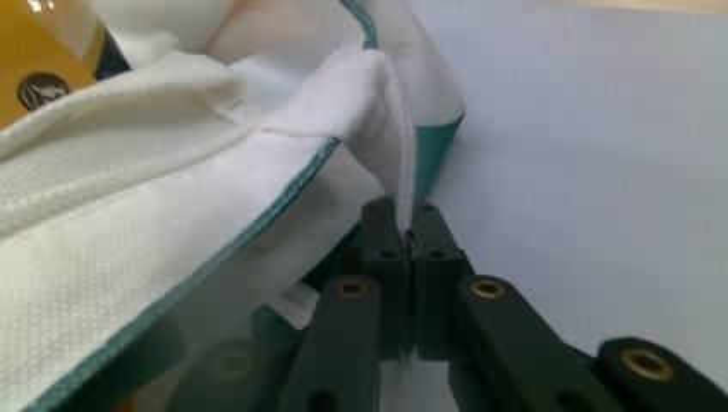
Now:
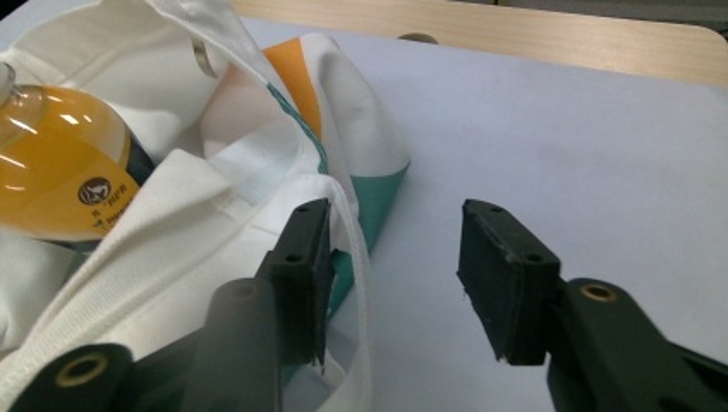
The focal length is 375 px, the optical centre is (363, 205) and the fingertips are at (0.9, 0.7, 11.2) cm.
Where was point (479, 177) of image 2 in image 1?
[548, 136]
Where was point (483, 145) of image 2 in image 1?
[551, 100]
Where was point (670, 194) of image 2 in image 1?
out of view
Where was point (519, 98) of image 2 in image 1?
[594, 48]
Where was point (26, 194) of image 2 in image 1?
out of view
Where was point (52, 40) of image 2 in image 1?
out of view
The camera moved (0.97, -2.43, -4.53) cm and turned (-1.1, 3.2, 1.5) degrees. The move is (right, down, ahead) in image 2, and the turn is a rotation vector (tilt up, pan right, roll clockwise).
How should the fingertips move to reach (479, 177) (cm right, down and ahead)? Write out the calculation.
Match in image 1: (548, 136)
Lens distortion: small
With the camera's turn undone = (548, 136) rotated by (1.1, -3.2, -1.5) degrees = (521, 126)
Disparity in y = 126 - 177 = -51 px
Pixels from centre = 126 - 205 = -79 px
Depth = (focal length × move down - pixels from centre × move ahead) / disparity = (375 × (-2.43) - (-79) × (-4.53)) / (-51) = (-911.25 - 357.87) / (-51) = -1269.12 / (-51) = 24.9 cm
Right of the camera = (x - centre x) × depth / focal length = (479 - 363) × 24.9 / 375 = 7.7 cm
Down from the camera = (y - centre y) × depth / focal length = (177 - 205) × 24.9 / 375 = -1.9 cm
From the fingertips = (right, down, depth) - fingertips = (7.7, -1.9, 24.9) - (0.9, 0.7, 11.2) = (6.8, -2.6, 13.7) cm
Between the fingers? no
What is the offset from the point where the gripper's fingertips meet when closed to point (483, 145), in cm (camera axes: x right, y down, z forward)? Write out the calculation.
Match in image 1: (551, 100)
Lens distortion: small
With the camera's turn undone = (551, 100) rotated by (1.1, -3.2, -1.5) degrees = (524, 90)
Disparity in y = 90 - 145 = -55 px
Pixels from centre = 90 - 205 = -115 px
Depth = (focal length × move down - pixels from centre × move ahead) / disparity = (375 × (-2.43) - (-115) × (-4.53)) / (-55) = (-911.25 - 520.95) / (-55) = -1432.2 / (-55) = 26.0 cm
Right of the camera = (x - centre x) × depth / focal length = (483 - 363) × 26.0 / 375 = 8.3 cm
Down from the camera = (y - centre y) × depth / focal length = (145 - 205) × 26.0 / 375 = -4.2 cm
From the fingertips = (right, down, depth) - fingertips = (8.3, -4.2, 26.0) - (0.9, 0.7, 11.2) = (7.4, -4.9, 14.8) cm
Between the fingers? no
